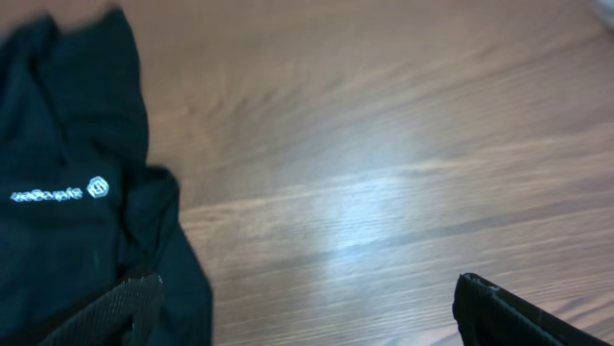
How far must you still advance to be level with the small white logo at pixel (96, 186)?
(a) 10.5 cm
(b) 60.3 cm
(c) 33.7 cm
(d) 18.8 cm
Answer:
d
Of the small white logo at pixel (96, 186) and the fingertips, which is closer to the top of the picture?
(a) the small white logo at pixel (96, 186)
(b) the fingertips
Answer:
a
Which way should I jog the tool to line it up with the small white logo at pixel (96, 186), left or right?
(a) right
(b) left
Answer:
b
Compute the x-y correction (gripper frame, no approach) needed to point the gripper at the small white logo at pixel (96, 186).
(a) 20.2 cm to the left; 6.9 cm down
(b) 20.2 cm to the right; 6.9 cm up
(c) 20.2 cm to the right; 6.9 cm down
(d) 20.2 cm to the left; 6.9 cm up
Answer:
a
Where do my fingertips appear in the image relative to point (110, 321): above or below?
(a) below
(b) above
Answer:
b
